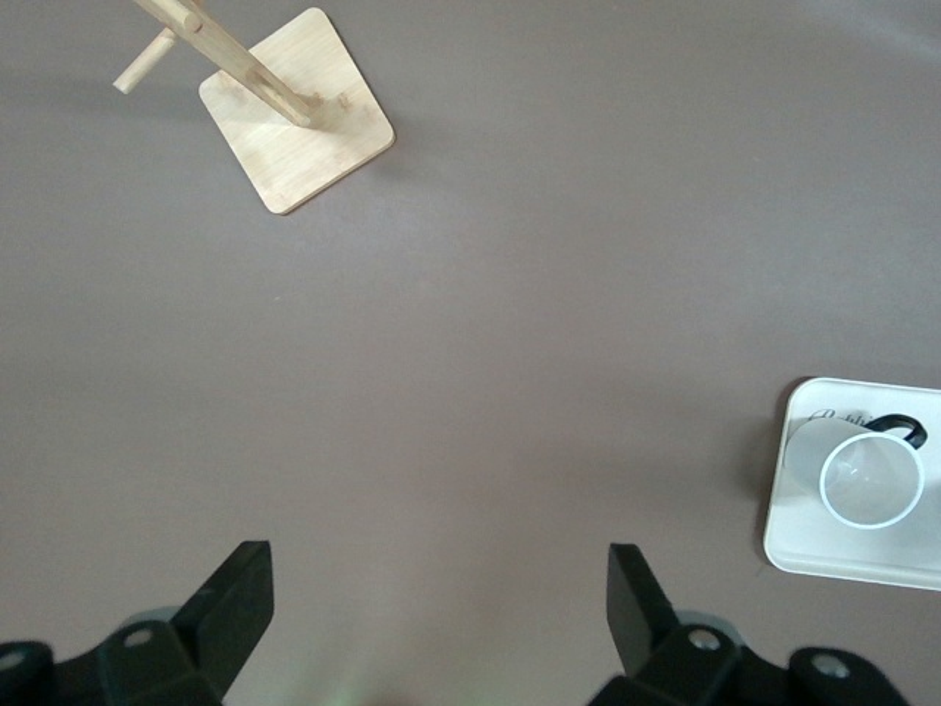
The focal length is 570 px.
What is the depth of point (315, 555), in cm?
67.2
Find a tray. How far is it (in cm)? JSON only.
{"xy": [804, 540], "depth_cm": 63.2}
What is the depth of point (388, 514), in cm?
66.1
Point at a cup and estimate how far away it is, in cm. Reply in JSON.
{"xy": [863, 469], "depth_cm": 61.4}
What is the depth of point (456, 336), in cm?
63.3
